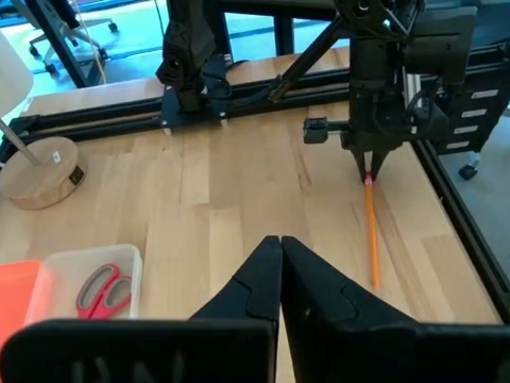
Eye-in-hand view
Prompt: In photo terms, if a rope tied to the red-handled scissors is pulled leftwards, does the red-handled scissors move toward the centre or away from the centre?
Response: away from the centre

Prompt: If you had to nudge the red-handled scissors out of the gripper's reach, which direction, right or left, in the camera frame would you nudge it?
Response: left

